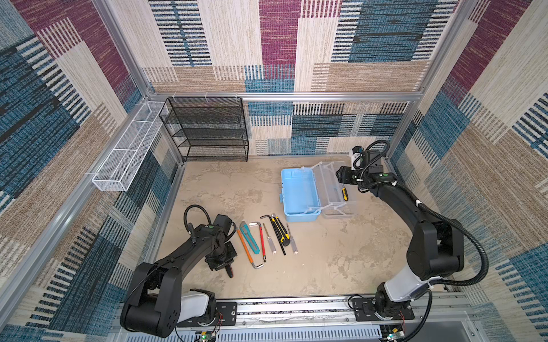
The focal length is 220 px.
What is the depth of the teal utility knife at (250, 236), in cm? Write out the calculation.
Real span: about 15.3 cm
Edge pixels: (240, 222), (259, 251)
Apparent span = sqrt((259 - 240)^2 + (251 - 222)^2) = 35 px
Depth = focal length * real span / apparent span = 220 * 15.3 / 35 = 96.2 cm
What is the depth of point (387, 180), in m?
0.638
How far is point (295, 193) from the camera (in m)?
1.065
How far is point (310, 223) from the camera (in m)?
0.957
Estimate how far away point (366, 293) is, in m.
0.801
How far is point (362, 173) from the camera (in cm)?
69.5
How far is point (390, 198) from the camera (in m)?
0.601
